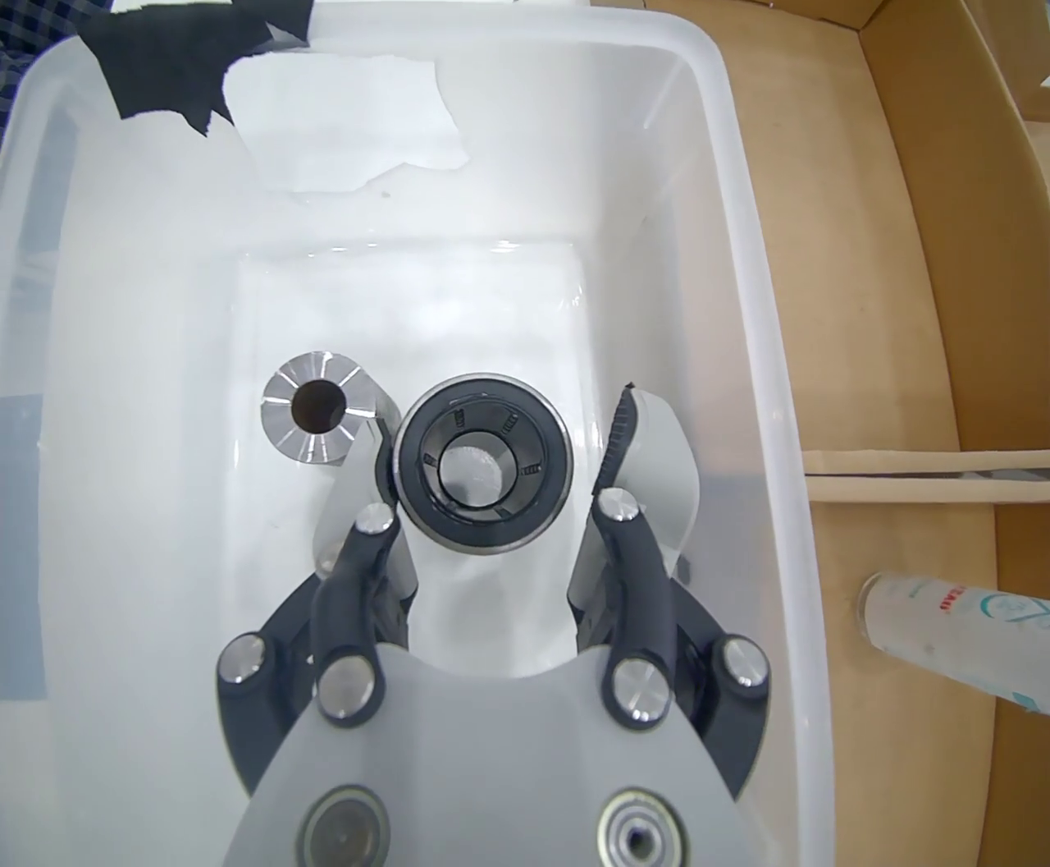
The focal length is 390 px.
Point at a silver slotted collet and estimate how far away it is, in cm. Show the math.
Position in the image: (317, 410)
Opposite edges: (278, 449), (356, 364)
Span in pixels = sqrt((356 - 278)^2 + (449 - 364)^2) = 115 px
Physical span ≈ 3.7 cm
Depth = focal length * physical span / span in pixels = 390 * 3.7 / 115 = 12.5 cm
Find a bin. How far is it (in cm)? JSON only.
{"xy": [743, 269], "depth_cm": 9.6}
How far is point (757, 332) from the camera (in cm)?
9.4
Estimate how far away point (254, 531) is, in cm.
16.7
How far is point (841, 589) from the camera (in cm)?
18.3
